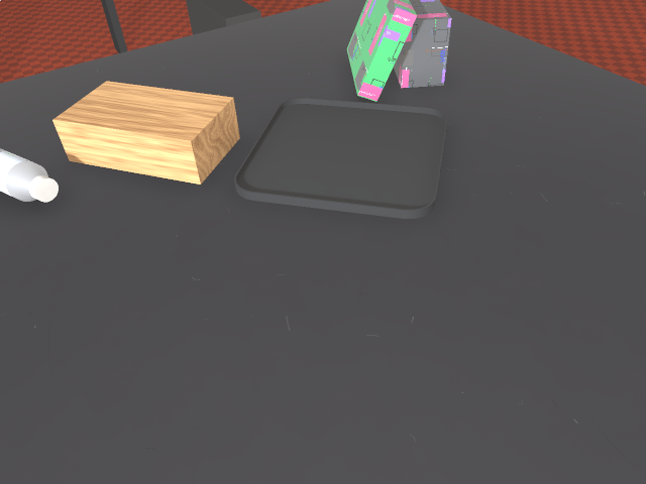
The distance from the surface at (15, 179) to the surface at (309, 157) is 36.1 centimetres.
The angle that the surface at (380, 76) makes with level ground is 90 deg.
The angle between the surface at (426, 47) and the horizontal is 90 deg.
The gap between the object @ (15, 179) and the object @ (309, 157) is 21.5 centimetres.
